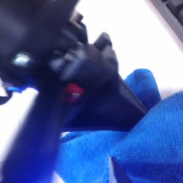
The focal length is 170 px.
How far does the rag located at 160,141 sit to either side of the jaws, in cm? Measured sideways from the fingers, the position of the rag located at 160,141 is 5.5 cm to the right.
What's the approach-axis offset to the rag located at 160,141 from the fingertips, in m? Depth-wise, along the approach, the rag located at 160,141 lies in front of the fingers by 0.016 m.
